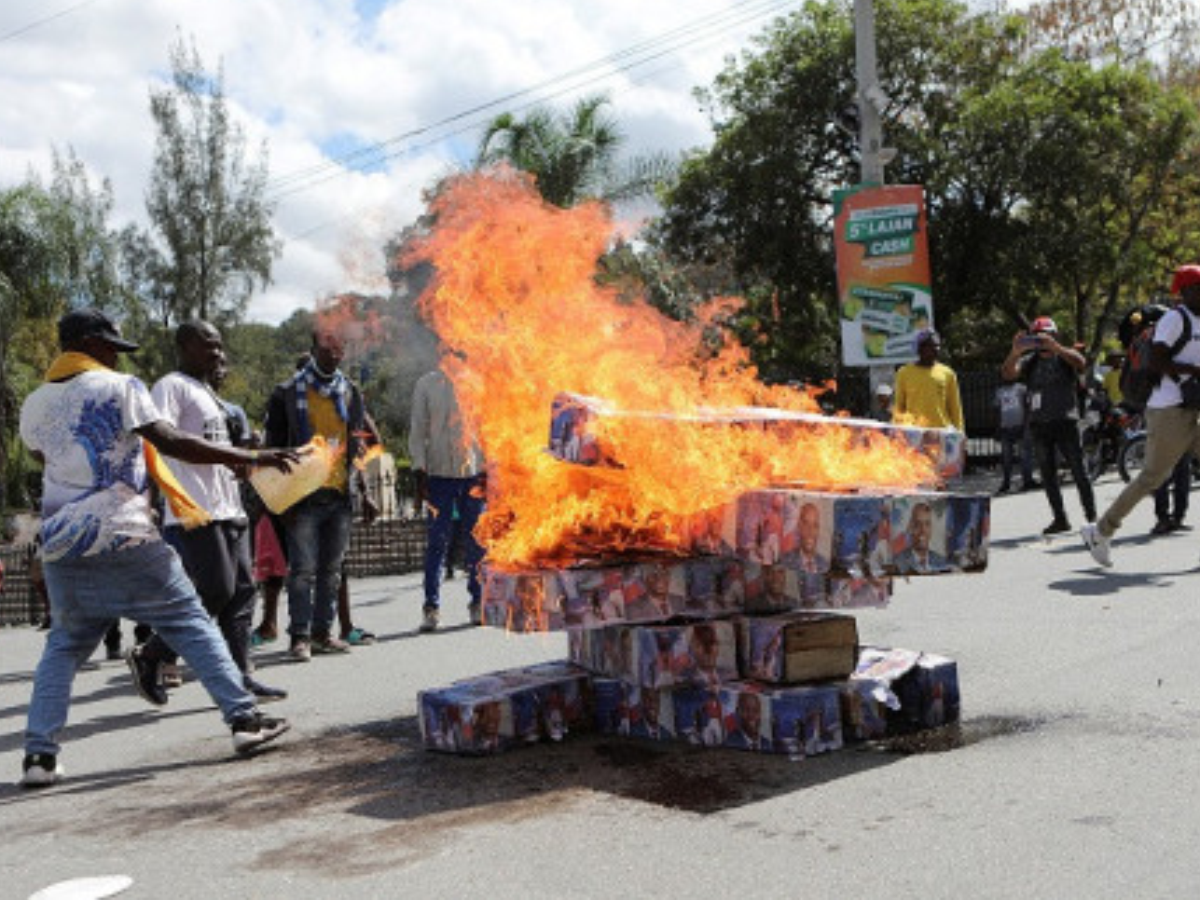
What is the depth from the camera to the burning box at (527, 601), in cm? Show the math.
Edges: (482, 601), (562, 601)
Real size parallel to the image plane: about 32.5 cm
Apparent size = 562 - 482 = 80 px
Focal length: about 1390 px
Depth = focal length * real size / apparent size = 1390 * 32.5 / 80 = 564.7 cm
